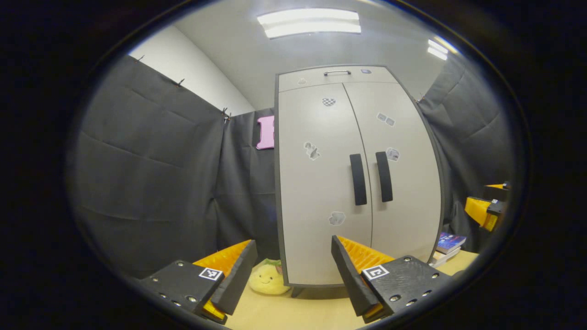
Prompt: which is deeper the point at [363, 132] or the point at [212, 224]
Response: The point at [212, 224].

Prompt: Depth reading at the point at [199, 86]?
Response: 122.4 centimetres.

Prompt: Report the depth value at the point at [193, 170].
Response: 84.9 centimetres.

Prompt: Depth of the point at [393, 152] from the viewer?
Response: 34.9 centimetres.

Prompt: Is the point at [199, 127] less than 51 centimetres away from where the picture was taken?
Response: Nope.

Prompt: I'd like to know the distance between the point at [393, 152] and the point at [193, 170].
Response: 109.7 centimetres.

Prompt: Tell me how far it is between the point at [199, 86] and the point at [363, 132].
Response: 182.3 centimetres.

Prompt: Let me know the depth of the point at [210, 224].
Response: 84.9 centimetres.

